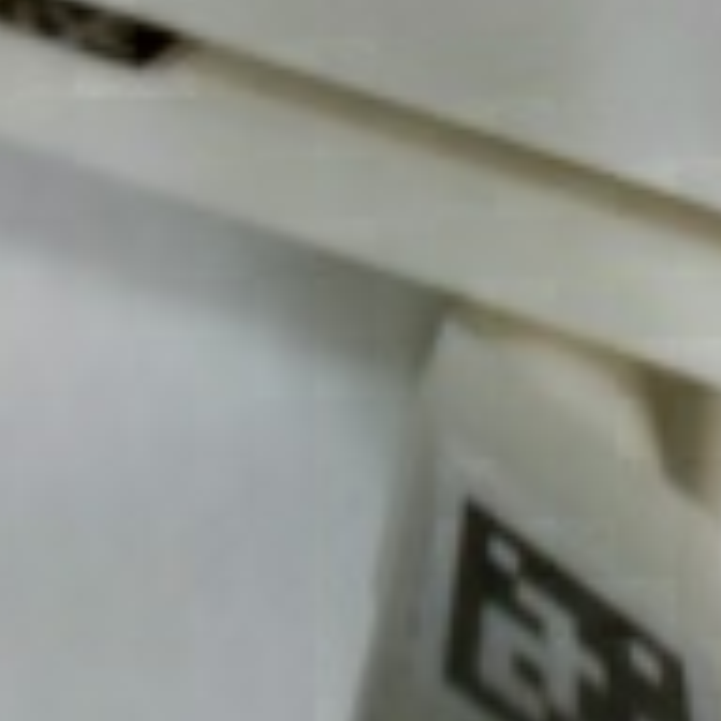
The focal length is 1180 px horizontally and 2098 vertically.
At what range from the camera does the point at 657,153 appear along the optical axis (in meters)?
0.112

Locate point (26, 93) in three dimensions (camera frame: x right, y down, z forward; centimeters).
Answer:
(-3.4, -1.5, 12.3)

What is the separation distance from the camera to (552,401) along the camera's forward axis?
0.403ft

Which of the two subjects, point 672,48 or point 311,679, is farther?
point 311,679

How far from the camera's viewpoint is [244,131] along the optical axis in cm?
11.9

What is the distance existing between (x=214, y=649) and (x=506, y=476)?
60 millimetres

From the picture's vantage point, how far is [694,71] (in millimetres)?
110

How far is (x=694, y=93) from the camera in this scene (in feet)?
0.363

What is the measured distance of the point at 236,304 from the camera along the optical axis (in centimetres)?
14.9

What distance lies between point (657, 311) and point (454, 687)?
0.127 feet

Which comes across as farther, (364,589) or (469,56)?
(364,589)

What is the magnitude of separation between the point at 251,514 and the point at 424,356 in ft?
0.084

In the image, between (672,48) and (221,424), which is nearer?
(672,48)

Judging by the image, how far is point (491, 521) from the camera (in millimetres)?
104

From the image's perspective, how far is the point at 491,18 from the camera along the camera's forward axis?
113 millimetres

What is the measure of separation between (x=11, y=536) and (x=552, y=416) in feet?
0.250

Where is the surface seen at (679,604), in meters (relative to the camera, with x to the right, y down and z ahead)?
(0.029, 0.012, 0.106)

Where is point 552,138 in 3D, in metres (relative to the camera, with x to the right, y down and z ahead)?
(0.019, -0.012, 0.114)

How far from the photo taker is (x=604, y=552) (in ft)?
0.351

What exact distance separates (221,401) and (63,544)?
0.080ft

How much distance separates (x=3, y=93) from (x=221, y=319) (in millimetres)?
35
